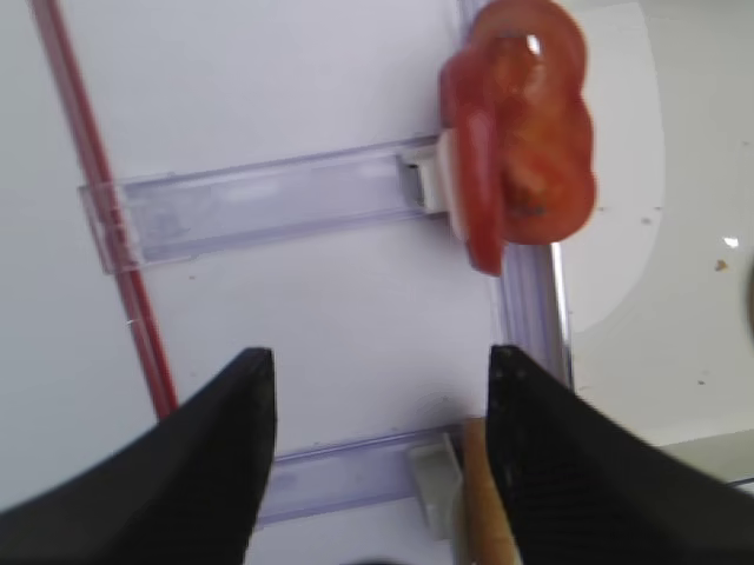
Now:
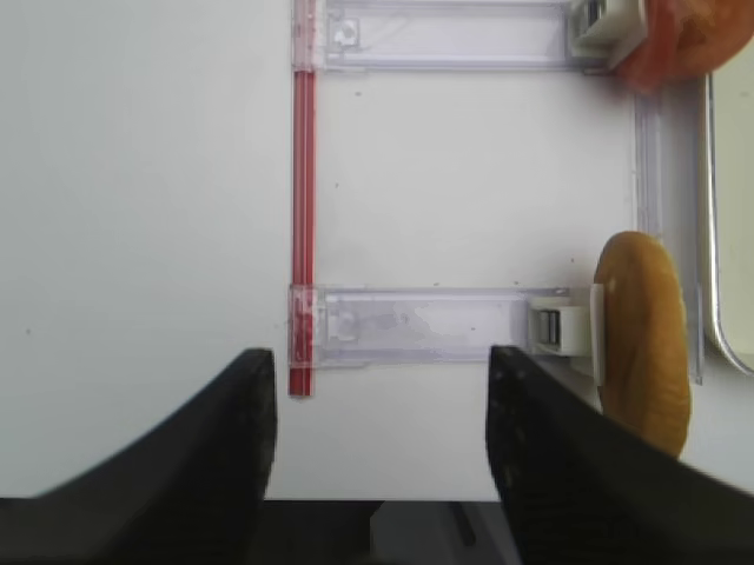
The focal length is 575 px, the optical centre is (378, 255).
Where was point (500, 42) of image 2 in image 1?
[334, 199]
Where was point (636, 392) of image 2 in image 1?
out of view
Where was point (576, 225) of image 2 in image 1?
[444, 366]
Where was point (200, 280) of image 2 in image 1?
hidden
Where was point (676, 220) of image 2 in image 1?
[542, 346]
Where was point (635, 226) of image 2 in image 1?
hidden
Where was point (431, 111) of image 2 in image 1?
[275, 284]
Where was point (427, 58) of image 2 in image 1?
[257, 230]
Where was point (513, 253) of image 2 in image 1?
[386, 404]
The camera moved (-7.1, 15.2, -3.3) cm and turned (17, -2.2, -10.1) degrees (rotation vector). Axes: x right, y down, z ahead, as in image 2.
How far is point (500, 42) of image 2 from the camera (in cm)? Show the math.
Same point in image 1: (334, 199)
Lens distortion: small
With the camera's turn undone = (334, 199) rotated by (-17, 2.2, 10.1) degrees = (351, 365)
Disparity in y = 365 − 42 = 323 px
Pixels from centre = 365 − 255 = 110 px
Depth = (focal length × move down − pixels from centre × move ahead) / disparity = (575 × 15.2 − 110 × (-3.3)) / 323 = (8740 − (-363)) / 323 = 9103 / 323 = 28.2 cm
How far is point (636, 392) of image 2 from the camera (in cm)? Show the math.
Same point in image 1: out of view, so can't triangulate
Depth by eye ≈ 19.5 cm
